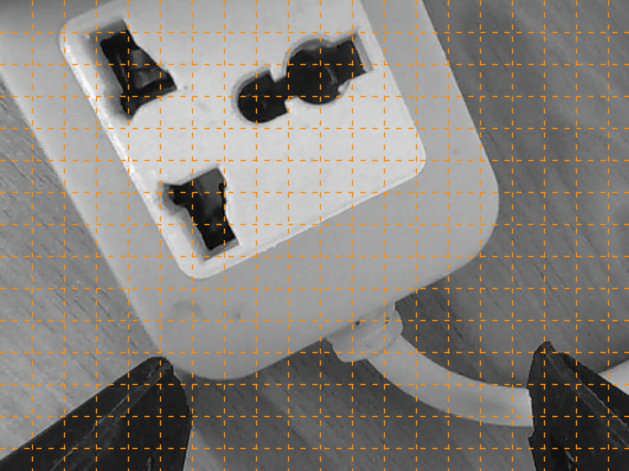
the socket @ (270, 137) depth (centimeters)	6.5
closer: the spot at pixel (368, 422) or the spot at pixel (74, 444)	spot at pixel (74, 444)
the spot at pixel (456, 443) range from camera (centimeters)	11.2
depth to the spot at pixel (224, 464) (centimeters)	10.8
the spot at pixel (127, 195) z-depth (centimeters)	6.6
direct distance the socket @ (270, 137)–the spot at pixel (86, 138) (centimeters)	2.1
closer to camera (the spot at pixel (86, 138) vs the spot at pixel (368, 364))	spot at pixel (86, 138)
